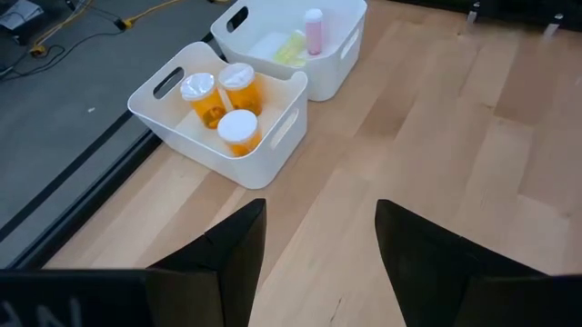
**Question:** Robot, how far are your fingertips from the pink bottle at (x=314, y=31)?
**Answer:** approx 40.3 centimetres

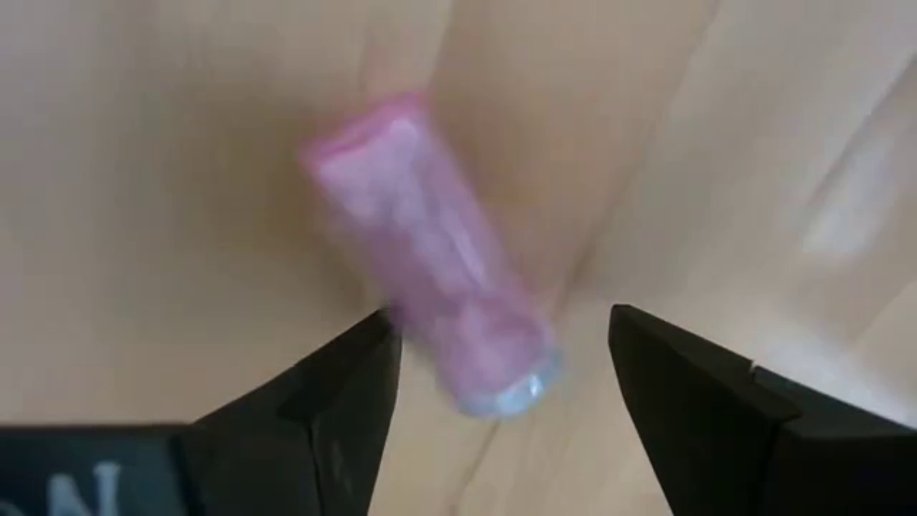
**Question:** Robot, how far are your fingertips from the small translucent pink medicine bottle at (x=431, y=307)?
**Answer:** approx 2.1 centimetres

